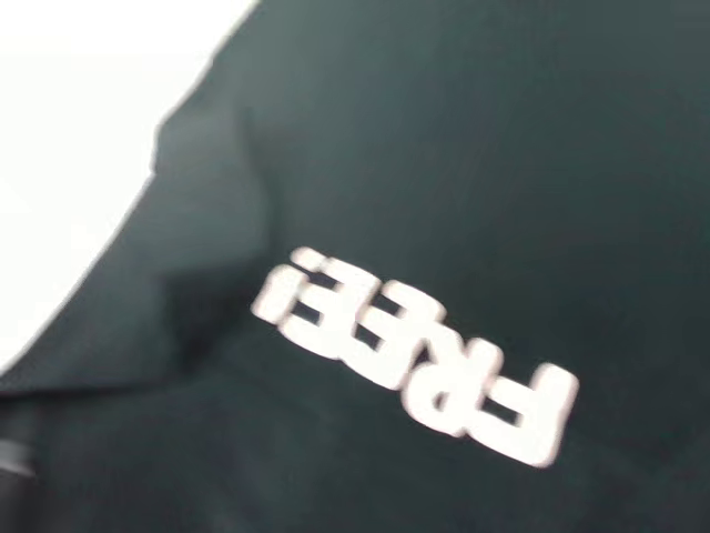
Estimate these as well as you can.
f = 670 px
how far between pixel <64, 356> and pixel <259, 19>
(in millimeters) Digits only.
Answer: 291
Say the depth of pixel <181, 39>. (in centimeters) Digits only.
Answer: 55.7
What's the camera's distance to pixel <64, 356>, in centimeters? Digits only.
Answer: 43.6
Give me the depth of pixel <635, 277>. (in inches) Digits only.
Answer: 12.8
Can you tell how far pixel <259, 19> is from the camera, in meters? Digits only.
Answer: 0.531
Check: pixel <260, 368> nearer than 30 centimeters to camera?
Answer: no
